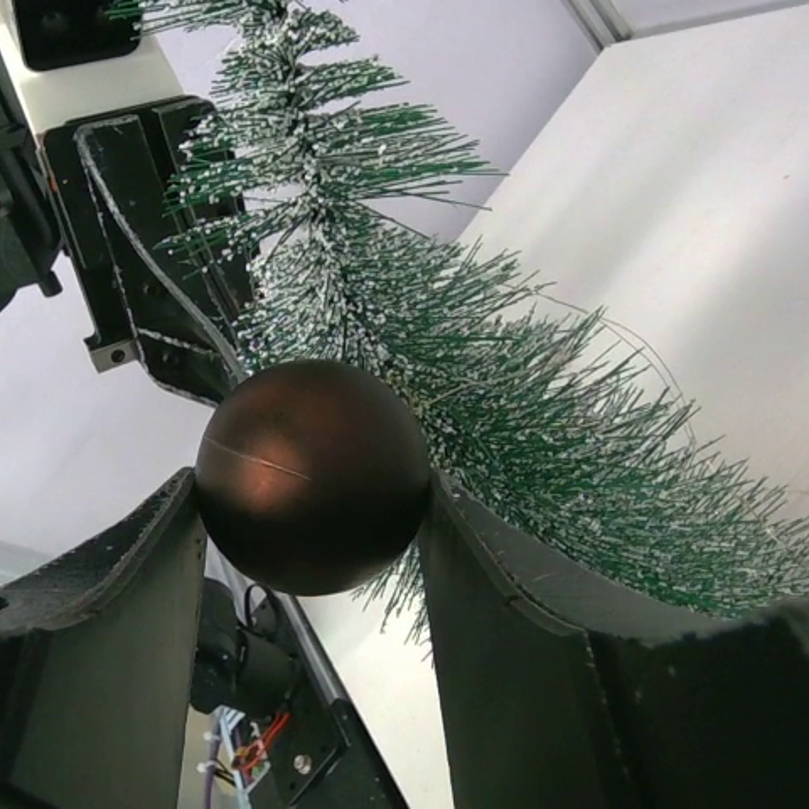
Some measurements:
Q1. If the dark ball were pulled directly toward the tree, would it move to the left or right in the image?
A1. Right

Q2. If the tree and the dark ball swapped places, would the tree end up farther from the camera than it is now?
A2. No

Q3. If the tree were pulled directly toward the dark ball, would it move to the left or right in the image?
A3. Left

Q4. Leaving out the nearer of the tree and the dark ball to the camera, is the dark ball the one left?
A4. No

